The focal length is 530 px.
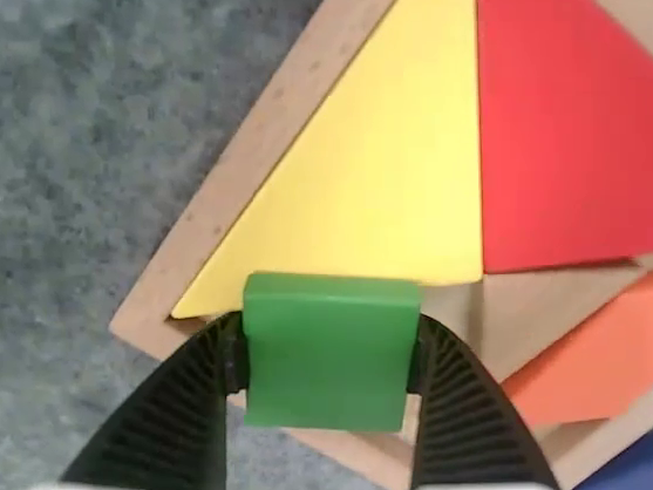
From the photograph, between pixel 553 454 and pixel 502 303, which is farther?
pixel 553 454

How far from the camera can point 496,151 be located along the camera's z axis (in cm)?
10.0

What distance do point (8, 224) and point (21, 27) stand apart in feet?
0.14

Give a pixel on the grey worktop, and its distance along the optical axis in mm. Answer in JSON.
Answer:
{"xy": [47, 106], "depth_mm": 108}

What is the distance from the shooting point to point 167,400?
92 mm

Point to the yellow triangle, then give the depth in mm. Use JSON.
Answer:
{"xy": [362, 176], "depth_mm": 103}

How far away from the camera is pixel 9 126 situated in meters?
0.11

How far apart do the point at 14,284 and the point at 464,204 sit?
0.10 metres

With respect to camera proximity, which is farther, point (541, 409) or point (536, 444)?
point (541, 409)

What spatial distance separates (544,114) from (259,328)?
0.07 metres

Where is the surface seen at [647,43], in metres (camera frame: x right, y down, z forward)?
(0.057, -0.036, 0.093)

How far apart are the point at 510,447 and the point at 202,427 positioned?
51 mm

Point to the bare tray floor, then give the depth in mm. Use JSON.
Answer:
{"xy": [482, 313], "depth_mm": 116}

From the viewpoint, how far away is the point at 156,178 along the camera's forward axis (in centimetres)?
11.3

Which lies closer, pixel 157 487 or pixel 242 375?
pixel 157 487

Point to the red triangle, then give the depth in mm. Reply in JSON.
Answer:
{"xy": [564, 117], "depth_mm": 98}

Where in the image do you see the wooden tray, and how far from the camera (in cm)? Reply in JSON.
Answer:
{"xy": [213, 225], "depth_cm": 10.8}

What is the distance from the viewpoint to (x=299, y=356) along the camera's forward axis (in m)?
0.11

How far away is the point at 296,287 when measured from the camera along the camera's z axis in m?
0.11

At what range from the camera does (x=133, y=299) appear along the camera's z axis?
11.8 centimetres

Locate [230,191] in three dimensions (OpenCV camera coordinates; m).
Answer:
(-0.019, -0.011, 0.105)

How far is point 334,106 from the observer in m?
0.10
